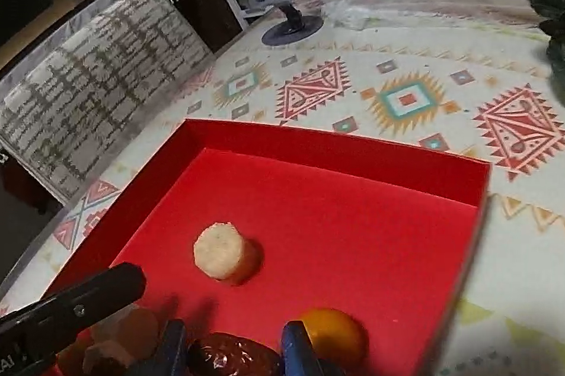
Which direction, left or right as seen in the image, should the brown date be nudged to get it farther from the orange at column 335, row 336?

Left

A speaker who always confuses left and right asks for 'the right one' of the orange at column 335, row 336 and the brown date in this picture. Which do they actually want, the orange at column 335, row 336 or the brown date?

The brown date

